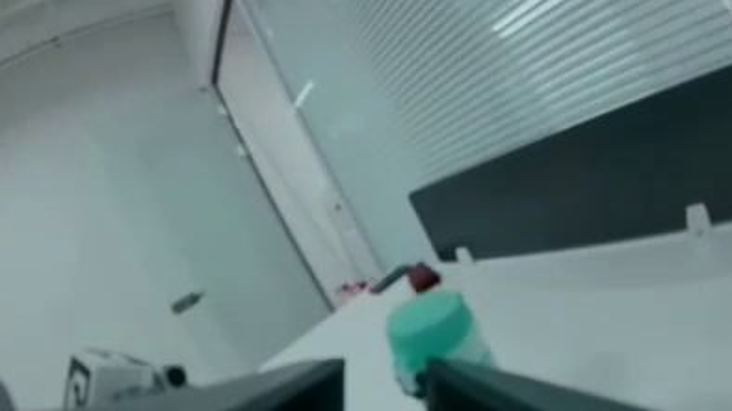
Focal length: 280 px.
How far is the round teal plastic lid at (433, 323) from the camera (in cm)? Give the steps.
True size ≈ 5.2 cm
Endpoints: (391, 348), (465, 306)
Size in the image = √((465 - 391)² + (348 - 306)²) = 85 px
Depth = focal length · true size / size in the image = 280 · 5.2 / 85 = 17.1 cm
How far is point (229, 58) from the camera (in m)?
2.287
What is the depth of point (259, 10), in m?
1.004
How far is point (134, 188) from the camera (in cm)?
149.8
